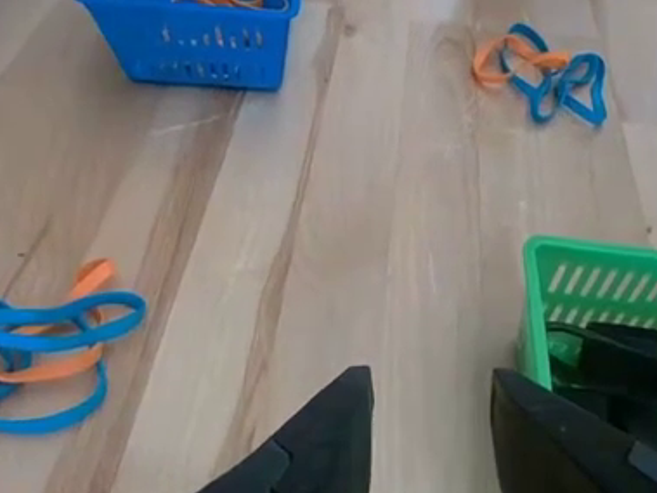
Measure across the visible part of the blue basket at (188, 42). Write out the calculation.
Actual span ~ 9.7 cm
Edges: (104, 34), (288, 34)
Span in pixels = 288 - 104 = 184 px
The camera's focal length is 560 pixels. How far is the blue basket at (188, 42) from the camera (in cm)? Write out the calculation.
Distance from the camera = focal length * actual span / span in pixels = 560 * 9.7 / 184 = 29.5 cm
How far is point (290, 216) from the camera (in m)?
0.284
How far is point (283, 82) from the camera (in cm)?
34.2
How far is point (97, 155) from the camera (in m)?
0.293
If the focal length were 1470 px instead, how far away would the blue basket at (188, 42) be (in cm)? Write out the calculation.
Distance from the camera = focal length * actual span / span in pixels = 1470 * 9.7 / 184 = 77.5 cm
